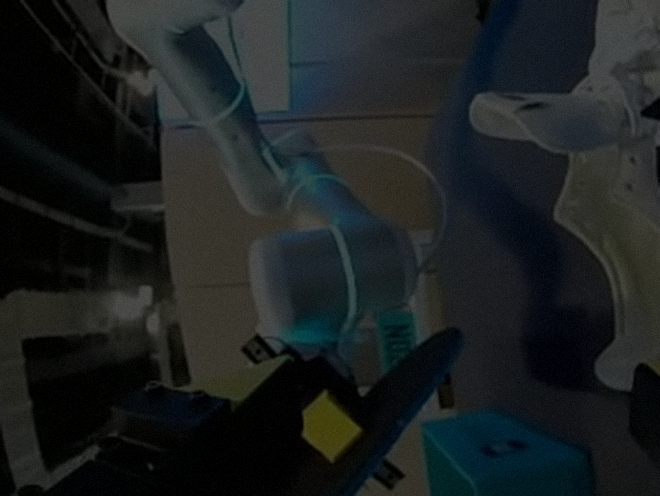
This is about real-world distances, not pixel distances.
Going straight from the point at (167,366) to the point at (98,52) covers 13.8 ft.
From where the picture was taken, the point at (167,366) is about 20.7 ft away.
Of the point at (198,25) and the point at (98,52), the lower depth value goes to the point at (198,25).
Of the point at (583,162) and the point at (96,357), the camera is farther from the point at (96,357).
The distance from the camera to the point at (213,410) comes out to 0.3 ft.
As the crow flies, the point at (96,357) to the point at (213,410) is 21.3 ft.
